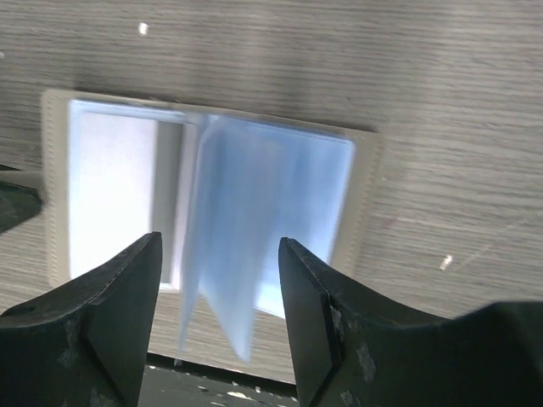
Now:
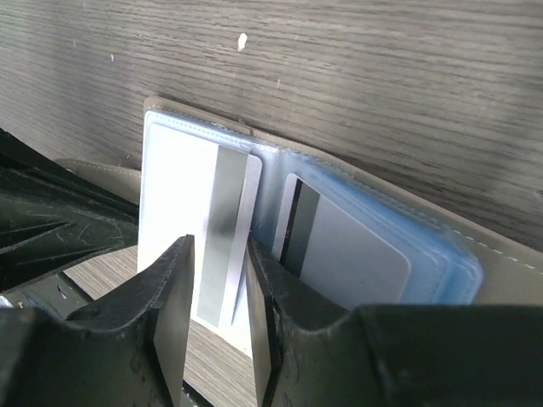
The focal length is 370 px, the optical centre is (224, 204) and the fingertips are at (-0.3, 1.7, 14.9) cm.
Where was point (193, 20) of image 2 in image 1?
[93, 14]
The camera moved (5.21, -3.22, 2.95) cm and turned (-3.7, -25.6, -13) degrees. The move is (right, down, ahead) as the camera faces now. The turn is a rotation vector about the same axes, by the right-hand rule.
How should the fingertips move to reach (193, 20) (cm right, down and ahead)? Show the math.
In image 1: (93, 14)
Lens distortion: small
Without the rotation = (93, 14) rotated by (3.7, 25.6, 13) degrees = (309, -17)
Parallax in x = 309 - 193 = 116 px
Pixels from centre = 309 - 224 = 85 px
Depth = (focal length · move right - pixels from centre · move ahead) / parallax = (370 · 5.21 - 85 · 2.95) / 116 = (1927.7 - 250.75) / 116 = 1676.95 / 116 = 14.5 cm
Right of the camera = (x - centre x) · depth / focal length = (193 - 224) · 14.5 / 370 = -1.2 cm
Down from the camera = (y - centre y) · depth / focal length = (20 - 204) · 14.5 / 370 = -7.2 cm
Offset = (right, down, depth) - fingertips = (-1.2, -7.2, 14.5) - (-0.3, 1.7, 14.9) = (-0.9, -8.9, -0.4) cm
Is that point where the fingertips would close? no
